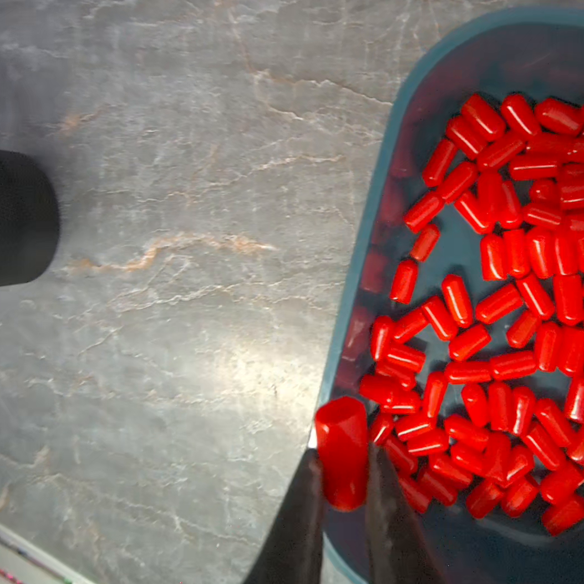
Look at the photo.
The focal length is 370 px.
How much reach is still needed along the approach axis to get level with the tray at (361, 294)? Reply in plain English.
Roughly 8.3 cm ahead of the tips.
From the fingertips, how would one move along the gripper's axes to arrive at the red sleeve at (340, 432)? Reply in plain English.
Approximately 0.0 cm left, 1.6 cm up and 0.2 cm back.
How far do I need to slide sideways to line up with the tray at (361, 294)? Reply in plain English.
Probably 0.8 cm right.
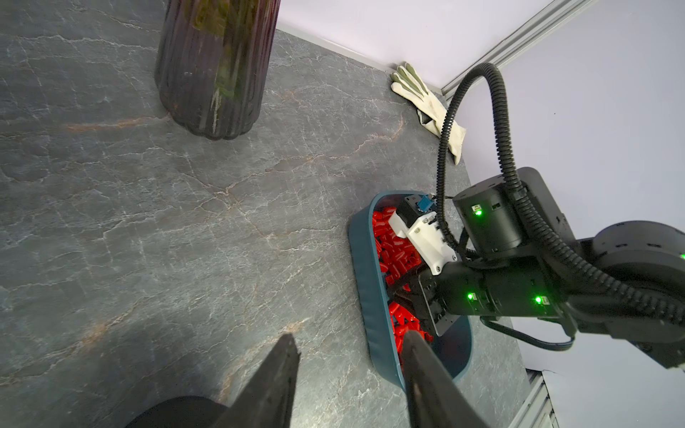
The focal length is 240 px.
How much reach is still needed along the approach axis to get level with the dark vase at (211, 70)? Reply in plain English.
Roughly 18.1 cm ahead of the tips.
How far do I need to slide sideways to line up with the dark blue tray at (365, 281)? Reply in plain English.
Probably 2.6 cm right.
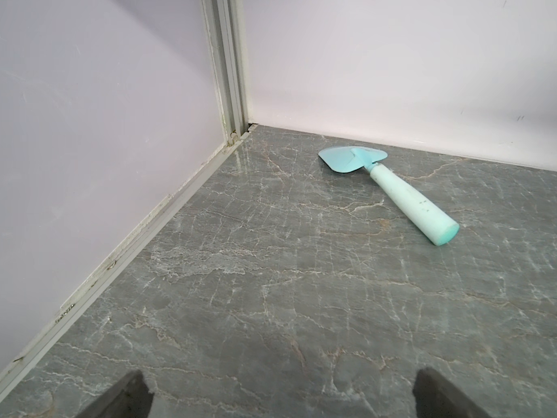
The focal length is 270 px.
How much reach is still needed along the approach axis to get level with the pale teal plastic hand trowel at (387, 190)? Reply in plain English.
Roughly 21.7 cm ahead of the tips.
How far do I need to slide sideways to line up with the pale teal plastic hand trowel at (387, 190)? Reply in plain English.
Probably 12.0 cm right.
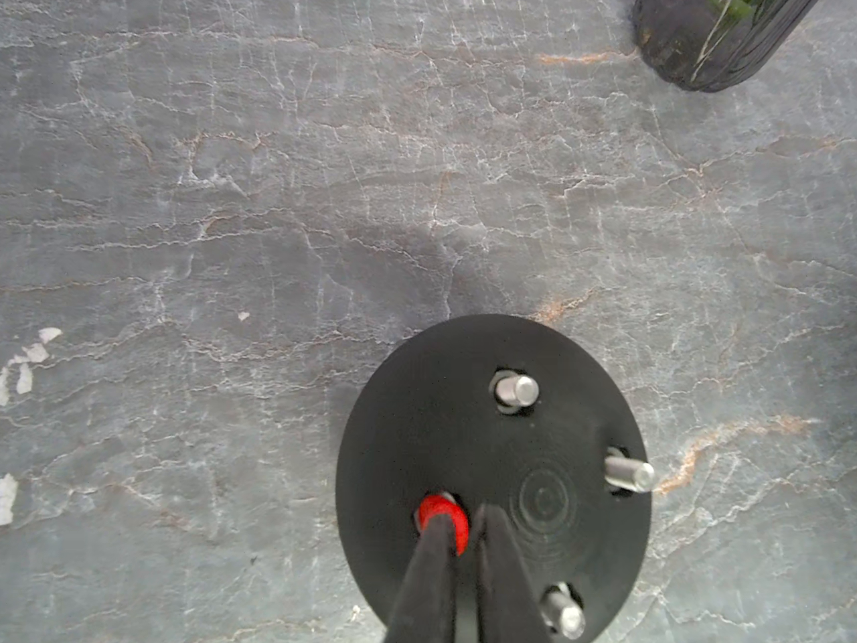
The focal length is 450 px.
How much reach is still needed along the approach axis to get level with the black dome at (538, 445)? Reply in plain English.
Roughly 3.5 cm ahead of the tips.
How far do I need to slide sideways to line up with the black dome at (538, 445)? Reply in plain English.
Probably 2.4 cm right.
